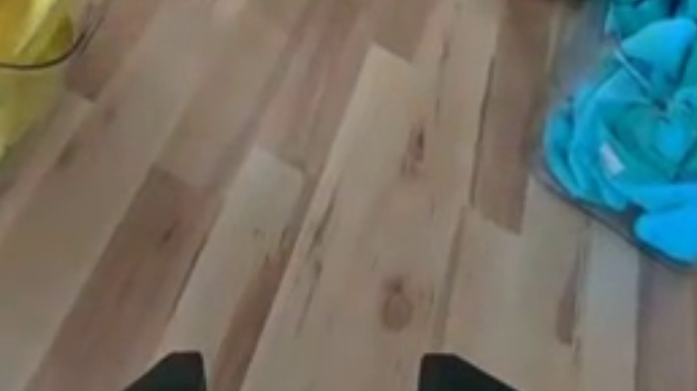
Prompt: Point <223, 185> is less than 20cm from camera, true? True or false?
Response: False

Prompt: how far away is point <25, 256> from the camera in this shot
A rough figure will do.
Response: About 40cm

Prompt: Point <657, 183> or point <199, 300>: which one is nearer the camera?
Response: Point <199, 300>

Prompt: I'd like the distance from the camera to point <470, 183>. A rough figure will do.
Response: About 58cm

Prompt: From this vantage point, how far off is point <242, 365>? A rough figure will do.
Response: About 42cm

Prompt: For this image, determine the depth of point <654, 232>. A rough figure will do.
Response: About 59cm

